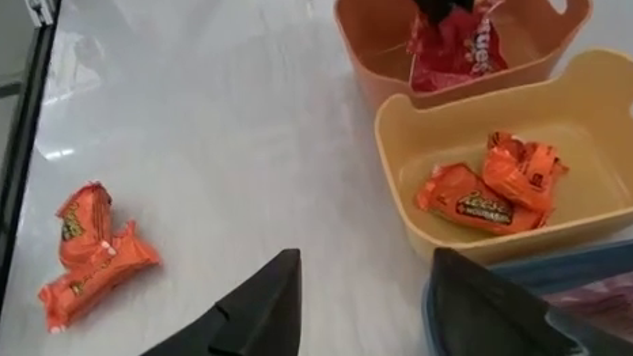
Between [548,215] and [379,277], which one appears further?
[379,277]

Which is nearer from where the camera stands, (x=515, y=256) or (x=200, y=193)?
(x=515, y=256)

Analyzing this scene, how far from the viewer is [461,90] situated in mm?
279

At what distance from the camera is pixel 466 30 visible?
315 millimetres

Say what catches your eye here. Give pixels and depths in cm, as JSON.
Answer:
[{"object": "pink candy", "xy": [626, 309], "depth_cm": 21.8}, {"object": "orange tray", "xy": [455, 42], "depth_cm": 31.8}]

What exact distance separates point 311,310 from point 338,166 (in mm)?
103

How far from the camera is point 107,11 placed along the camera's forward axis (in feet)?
1.522

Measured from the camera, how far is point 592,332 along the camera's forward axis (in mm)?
65

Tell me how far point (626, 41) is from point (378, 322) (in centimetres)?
28.5

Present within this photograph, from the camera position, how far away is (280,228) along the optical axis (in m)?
0.294

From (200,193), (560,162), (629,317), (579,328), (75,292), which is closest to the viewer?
(579,328)

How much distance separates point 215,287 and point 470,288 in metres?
0.222

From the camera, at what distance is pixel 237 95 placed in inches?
14.44

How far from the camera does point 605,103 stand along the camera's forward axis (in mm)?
265

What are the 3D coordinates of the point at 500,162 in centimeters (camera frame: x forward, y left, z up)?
(24.4, -10.3, 0.9)

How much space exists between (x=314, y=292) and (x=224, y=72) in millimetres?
213

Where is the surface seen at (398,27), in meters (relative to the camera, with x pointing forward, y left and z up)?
(0.353, -0.065, 0.118)

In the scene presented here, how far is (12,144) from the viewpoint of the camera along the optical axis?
1.246 ft
